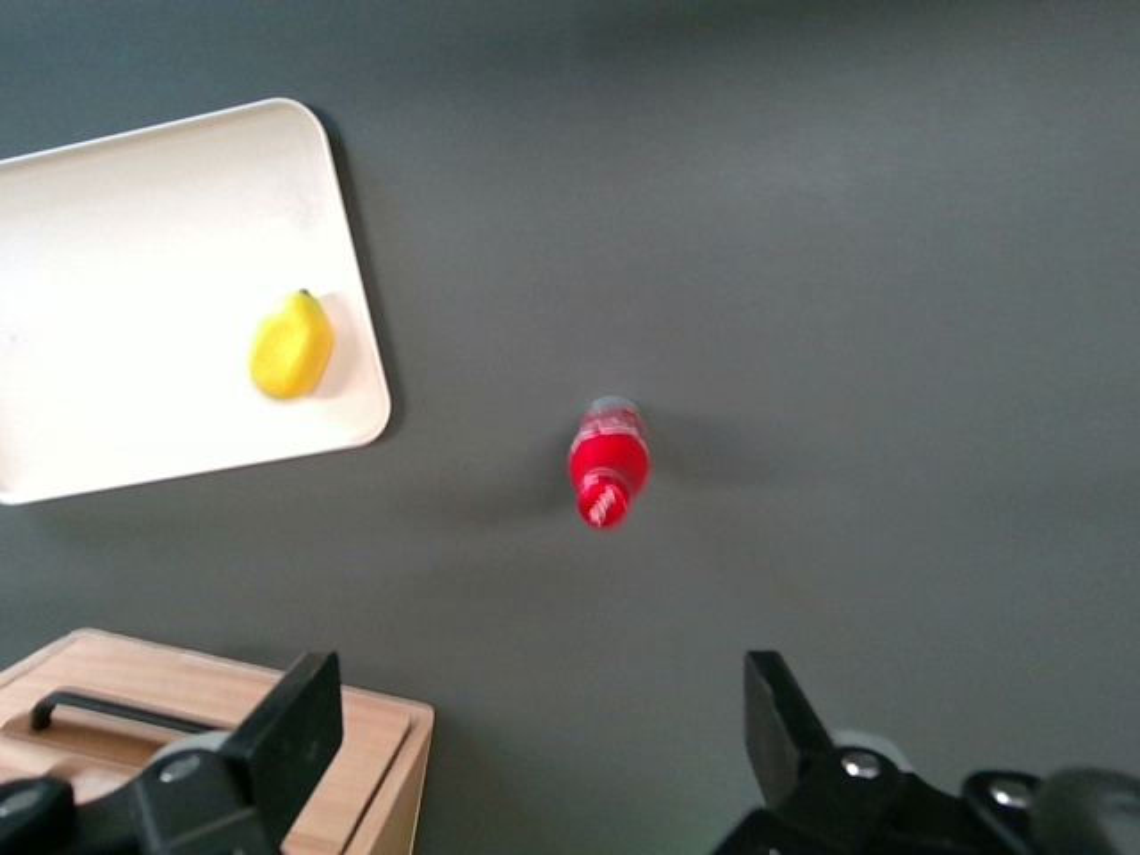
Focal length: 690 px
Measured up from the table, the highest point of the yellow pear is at 44 millimeters.
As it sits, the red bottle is 158 millimeters tall.
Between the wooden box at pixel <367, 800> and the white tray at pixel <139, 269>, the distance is 446 millimeters.
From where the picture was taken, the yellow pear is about 489 millimeters away.
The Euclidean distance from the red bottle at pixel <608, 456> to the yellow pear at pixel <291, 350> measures 247 millimeters.
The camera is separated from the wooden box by 524 millimeters.
